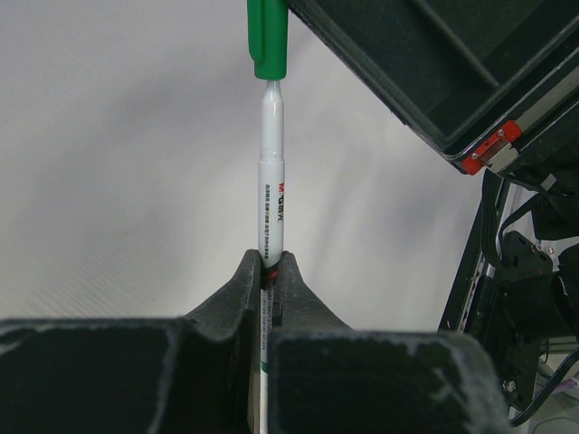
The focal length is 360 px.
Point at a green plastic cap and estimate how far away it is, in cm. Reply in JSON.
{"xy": [266, 14], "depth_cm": 10.4}
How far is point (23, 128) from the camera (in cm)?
29.1
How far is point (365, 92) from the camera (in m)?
0.455
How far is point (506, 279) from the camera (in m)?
0.400
